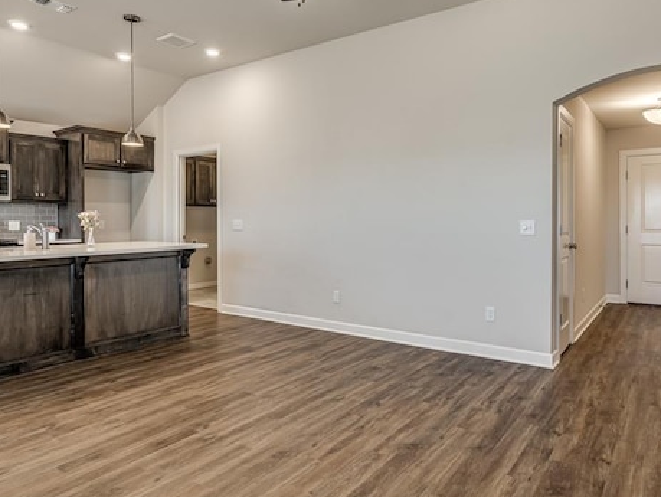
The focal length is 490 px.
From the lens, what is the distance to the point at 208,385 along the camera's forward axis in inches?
147

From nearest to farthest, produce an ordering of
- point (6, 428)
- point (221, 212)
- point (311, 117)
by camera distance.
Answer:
point (6, 428) → point (311, 117) → point (221, 212)

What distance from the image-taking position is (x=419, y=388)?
143 inches

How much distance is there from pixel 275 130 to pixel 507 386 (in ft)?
12.5

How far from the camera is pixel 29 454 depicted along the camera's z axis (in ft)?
8.77

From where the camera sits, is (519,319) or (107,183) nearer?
(519,319)

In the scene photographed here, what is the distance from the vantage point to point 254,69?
599cm

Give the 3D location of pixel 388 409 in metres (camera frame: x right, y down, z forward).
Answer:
(0.38, 1.06, 3.25)

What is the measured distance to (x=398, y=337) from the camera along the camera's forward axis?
4.91 meters

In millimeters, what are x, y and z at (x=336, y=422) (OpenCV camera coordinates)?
(38, 1073, 3055)

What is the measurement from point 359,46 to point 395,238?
6.69ft

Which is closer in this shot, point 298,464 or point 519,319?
point 298,464

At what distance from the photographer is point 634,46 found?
3539mm

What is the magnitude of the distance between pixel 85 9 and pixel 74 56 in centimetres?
143

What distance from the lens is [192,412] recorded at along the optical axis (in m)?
3.21

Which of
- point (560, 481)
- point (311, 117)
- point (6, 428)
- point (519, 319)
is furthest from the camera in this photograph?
point (311, 117)

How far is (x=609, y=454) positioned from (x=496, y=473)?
27.6 inches

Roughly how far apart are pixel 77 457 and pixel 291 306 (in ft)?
10.8

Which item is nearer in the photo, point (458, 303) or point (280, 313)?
point (458, 303)

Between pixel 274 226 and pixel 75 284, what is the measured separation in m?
2.28

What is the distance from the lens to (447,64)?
4476 millimetres

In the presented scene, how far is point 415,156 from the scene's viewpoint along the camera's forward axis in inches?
185

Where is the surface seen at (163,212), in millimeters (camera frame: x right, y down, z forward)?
(-2424, -531, 7165)
